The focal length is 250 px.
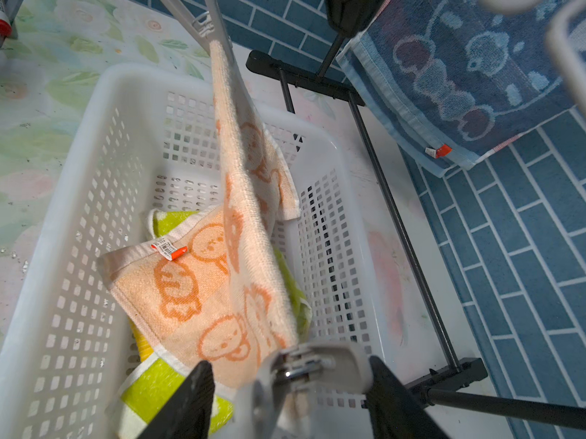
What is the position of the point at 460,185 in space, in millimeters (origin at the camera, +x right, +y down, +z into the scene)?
(356, -66, 544)

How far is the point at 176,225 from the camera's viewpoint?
269mm

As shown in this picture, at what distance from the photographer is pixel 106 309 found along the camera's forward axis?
0.653 feet

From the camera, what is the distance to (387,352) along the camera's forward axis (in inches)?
8.94

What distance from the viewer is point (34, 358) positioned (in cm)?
12.4

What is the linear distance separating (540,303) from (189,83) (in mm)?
602

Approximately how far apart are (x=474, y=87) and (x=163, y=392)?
45.3 centimetres

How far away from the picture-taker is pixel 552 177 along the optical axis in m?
0.423

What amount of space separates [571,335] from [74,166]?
0.652 meters

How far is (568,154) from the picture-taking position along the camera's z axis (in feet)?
1.345

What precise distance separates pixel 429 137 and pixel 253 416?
399mm

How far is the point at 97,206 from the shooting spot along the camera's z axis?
18.6 centimetres

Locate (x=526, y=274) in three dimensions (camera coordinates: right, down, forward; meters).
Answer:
(0.402, 0.089, 0.439)

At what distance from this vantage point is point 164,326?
0.204 meters

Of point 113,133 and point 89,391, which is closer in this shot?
point 89,391

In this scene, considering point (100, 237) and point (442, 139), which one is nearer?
point (100, 237)

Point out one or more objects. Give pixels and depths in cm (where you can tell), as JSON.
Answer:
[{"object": "grey clothespin", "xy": [330, 364]}, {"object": "basket", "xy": [110, 87], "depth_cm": 21.1}, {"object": "towel", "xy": [252, 236]}]

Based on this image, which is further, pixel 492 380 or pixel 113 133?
pixel 492 380
